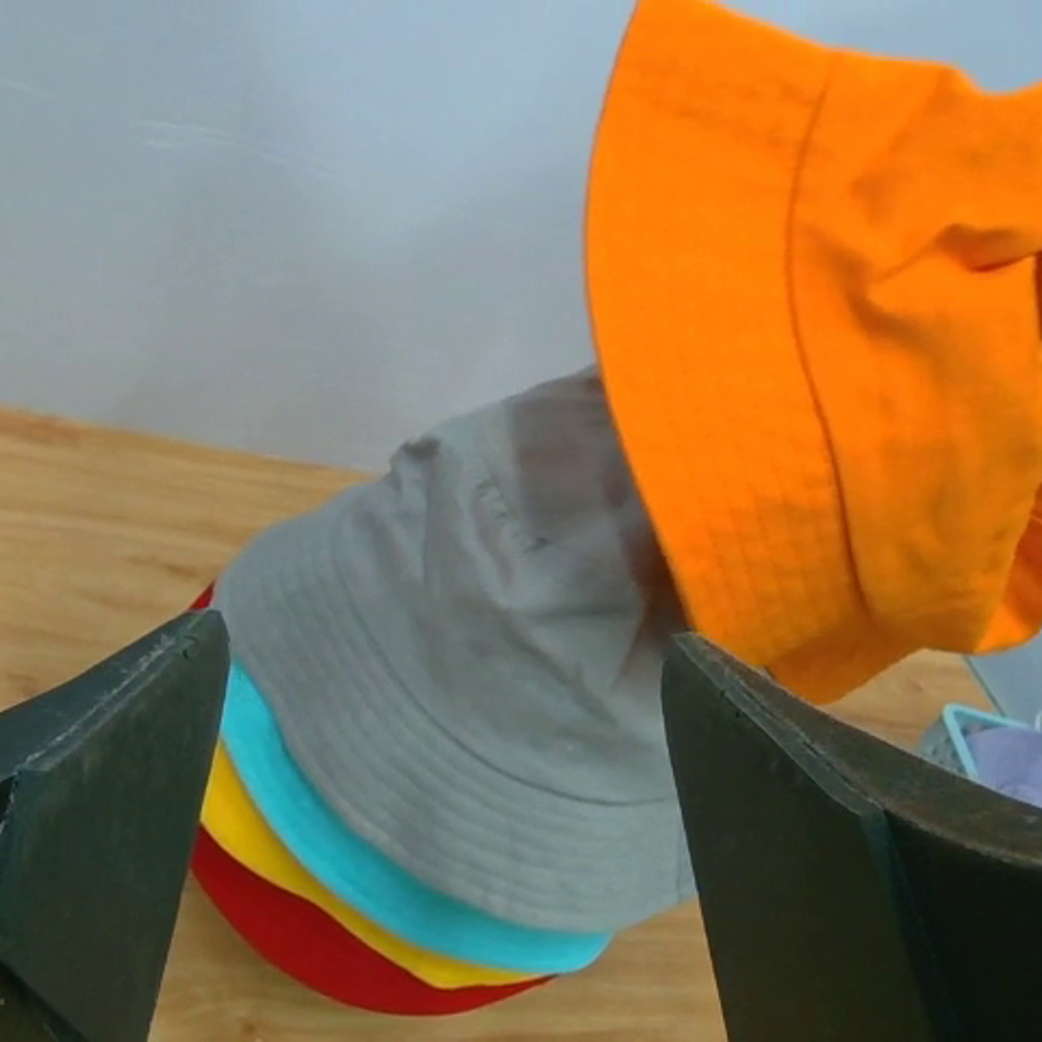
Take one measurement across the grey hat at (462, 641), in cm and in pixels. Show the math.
Actual size ≈ 17.7 cm
Endpoints: (393, 457), (571, 930)
Size in pixels = sqrt((571 - 393)^2 + (930 - 457)^2) = 505 px
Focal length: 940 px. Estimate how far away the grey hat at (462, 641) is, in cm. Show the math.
Depth = focal length * actual size / size in pixels = 940 * 17.7 / 505 = 32.9 cm
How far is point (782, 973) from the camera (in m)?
0.095
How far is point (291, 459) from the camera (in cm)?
74.5
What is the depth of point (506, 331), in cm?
69.3
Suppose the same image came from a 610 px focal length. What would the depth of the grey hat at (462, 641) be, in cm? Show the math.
Depth = focal length * actual size / size in pixels = 610 * 17.7 / 505 = 21.4 cm
